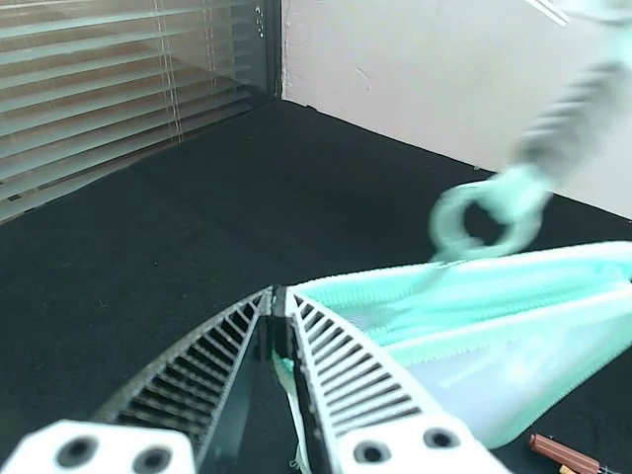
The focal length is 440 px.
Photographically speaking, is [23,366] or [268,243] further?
[268,243]

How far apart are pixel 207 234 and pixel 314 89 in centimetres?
38.5

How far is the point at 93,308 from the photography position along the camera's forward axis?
0.389 m

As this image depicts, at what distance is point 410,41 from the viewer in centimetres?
59.6

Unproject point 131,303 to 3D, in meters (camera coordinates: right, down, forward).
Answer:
(-0.163, 0.058, 0.396)

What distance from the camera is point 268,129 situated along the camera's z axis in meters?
0.668

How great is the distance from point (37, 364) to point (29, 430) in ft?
0.177

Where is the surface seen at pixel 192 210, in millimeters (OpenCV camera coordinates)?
(-140, -30, 506)

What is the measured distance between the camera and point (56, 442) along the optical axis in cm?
7.1

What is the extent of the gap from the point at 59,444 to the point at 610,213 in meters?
0.648

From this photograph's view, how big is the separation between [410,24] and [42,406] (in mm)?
575

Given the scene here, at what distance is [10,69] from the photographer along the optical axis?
17.55 inches

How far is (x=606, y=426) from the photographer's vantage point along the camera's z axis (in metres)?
0.320

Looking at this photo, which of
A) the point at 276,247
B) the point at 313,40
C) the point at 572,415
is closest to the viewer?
the point at 572,415

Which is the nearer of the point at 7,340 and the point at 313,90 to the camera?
the point at 7,340

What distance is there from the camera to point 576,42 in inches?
19.17

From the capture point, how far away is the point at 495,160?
24.48 inches
